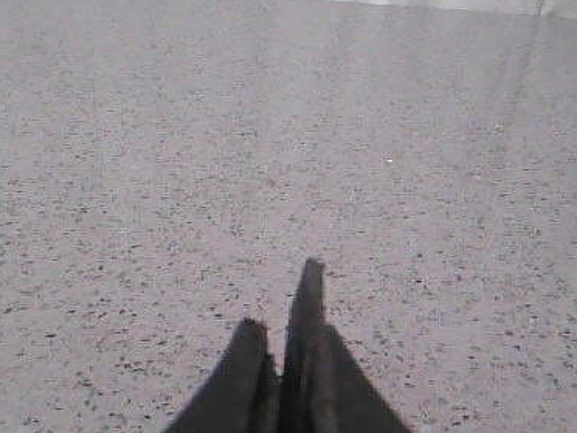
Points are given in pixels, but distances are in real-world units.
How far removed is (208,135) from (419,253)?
0.154 meters

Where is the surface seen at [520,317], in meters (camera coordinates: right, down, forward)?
(0.084, 0.036, 0.275)

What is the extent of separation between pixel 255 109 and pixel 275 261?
0.179 meters

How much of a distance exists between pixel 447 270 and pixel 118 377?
136 millimetres

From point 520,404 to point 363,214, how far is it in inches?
4.99

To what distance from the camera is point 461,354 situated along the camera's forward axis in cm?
25.3

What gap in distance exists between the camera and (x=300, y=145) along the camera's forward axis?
0.408 meters

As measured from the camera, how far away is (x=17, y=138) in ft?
1.289

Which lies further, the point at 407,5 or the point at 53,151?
the point at 407,5

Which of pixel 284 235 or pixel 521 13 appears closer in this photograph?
pixel 284 235

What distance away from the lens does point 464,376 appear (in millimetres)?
243

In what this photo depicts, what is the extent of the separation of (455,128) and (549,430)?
0.252 meters

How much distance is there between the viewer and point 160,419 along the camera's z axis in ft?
0.716

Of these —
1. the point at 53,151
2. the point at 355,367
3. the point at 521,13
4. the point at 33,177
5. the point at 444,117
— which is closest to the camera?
the point at 355,367

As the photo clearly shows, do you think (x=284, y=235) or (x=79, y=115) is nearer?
(x=284, y=235)

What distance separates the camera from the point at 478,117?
46.7 centimetres

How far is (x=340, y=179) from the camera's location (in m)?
0.372

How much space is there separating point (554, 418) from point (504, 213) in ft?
0.446

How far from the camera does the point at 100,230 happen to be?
313mm

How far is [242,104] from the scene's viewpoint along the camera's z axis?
0.461 m

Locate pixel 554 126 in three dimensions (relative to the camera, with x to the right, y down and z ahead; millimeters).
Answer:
(161, -55, 460)

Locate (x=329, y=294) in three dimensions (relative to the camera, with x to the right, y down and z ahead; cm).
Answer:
(1.5, 2.8, 27.9)

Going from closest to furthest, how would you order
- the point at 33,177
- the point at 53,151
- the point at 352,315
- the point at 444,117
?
1. the point at 352,315
2. the point at 33,177
3. the point at 53,151
4. the point at 444,117
